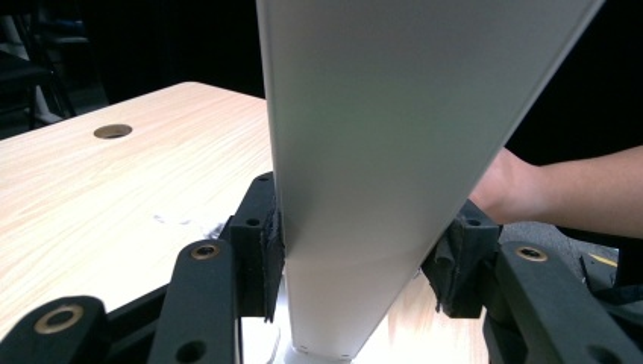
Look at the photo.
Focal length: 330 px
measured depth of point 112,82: 136.8cm
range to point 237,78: 134.5cm
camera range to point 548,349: 5.0cm
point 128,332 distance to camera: 6.3cm
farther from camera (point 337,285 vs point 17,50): point 17,50
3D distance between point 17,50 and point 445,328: 197.8cm
